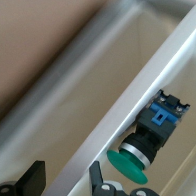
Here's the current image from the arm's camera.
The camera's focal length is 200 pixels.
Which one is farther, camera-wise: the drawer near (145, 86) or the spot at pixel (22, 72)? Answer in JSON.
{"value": "spot at pixel (22, 72)"}
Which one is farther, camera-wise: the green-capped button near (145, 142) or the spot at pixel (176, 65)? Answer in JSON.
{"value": "spot at pixel (176, 65)"}
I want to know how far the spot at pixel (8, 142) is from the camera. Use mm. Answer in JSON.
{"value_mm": 181}
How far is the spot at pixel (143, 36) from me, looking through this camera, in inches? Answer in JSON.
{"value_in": 9}
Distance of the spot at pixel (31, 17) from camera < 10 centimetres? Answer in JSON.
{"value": false}
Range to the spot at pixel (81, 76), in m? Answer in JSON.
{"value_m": 0.20}
